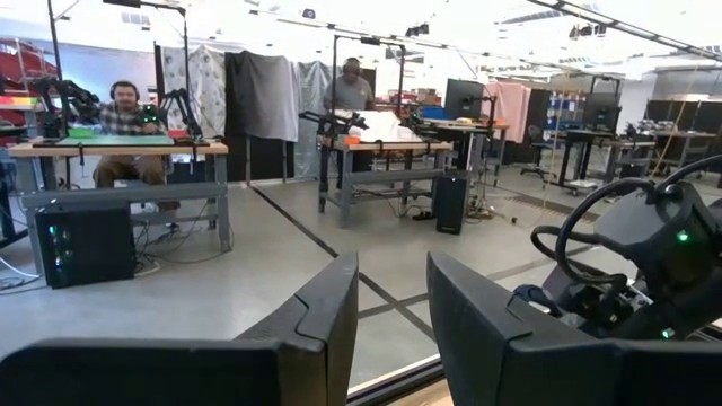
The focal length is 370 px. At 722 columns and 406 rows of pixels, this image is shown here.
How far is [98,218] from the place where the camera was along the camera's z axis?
2.383 metres

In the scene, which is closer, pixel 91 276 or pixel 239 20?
pixel 91 276

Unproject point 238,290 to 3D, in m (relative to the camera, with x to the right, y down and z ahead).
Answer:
(-0.844, 0.571, 2.466)

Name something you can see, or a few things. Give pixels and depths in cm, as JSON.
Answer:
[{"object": "table", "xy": [119, 149], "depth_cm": 224.8}]

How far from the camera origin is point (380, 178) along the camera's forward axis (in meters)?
3.781

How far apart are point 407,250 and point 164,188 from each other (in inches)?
80.18

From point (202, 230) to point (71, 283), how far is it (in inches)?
47.62

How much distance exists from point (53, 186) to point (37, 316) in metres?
1.003

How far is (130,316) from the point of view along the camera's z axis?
2.100m

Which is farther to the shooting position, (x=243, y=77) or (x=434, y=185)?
(x=243, y=77)

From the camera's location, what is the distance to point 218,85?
3.919 m

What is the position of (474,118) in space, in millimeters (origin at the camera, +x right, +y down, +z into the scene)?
(1418, -1113, 4660)

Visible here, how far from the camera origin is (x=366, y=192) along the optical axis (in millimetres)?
4147

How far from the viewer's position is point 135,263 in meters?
2.661

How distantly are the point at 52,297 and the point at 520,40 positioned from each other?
573.5 centimetres

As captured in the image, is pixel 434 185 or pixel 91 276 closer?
pixel 91 276

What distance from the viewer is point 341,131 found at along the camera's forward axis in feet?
11.783

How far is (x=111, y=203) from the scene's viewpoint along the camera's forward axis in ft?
8.029
